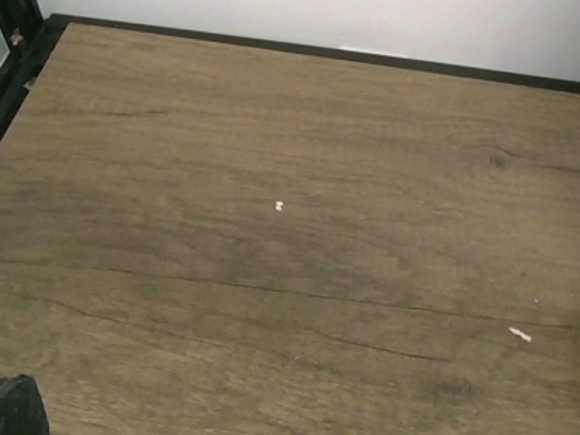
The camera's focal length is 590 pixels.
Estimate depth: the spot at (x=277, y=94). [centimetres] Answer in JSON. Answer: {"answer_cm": 48.2}
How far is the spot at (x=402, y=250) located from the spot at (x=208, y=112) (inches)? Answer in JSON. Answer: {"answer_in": 7.4}
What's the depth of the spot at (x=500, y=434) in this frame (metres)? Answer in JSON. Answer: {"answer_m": 0.337}
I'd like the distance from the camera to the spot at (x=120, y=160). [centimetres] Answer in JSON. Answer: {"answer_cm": 43.7}
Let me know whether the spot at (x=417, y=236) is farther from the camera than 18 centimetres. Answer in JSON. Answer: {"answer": true}
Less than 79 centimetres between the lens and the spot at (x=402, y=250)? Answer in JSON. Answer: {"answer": true}
